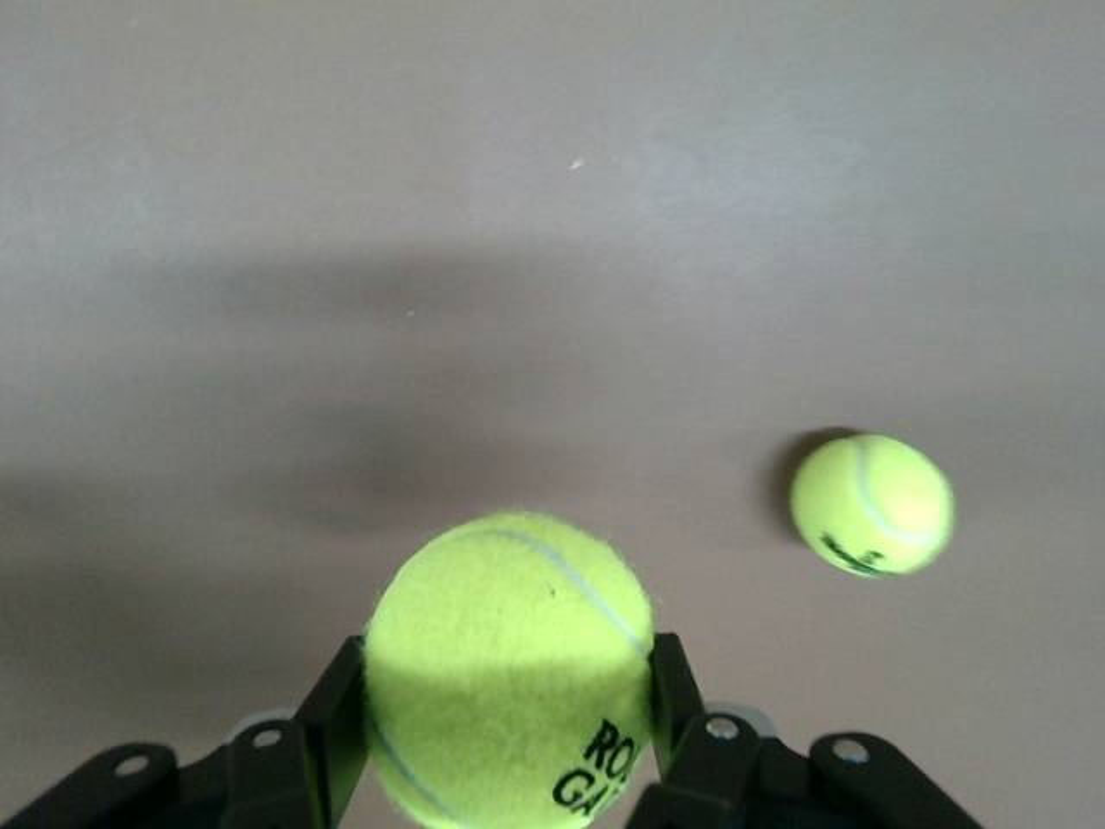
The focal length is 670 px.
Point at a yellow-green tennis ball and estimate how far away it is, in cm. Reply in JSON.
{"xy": [508, 638], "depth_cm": 12.1}
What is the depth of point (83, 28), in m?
0.297
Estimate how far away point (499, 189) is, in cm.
31.4
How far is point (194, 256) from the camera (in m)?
0.323
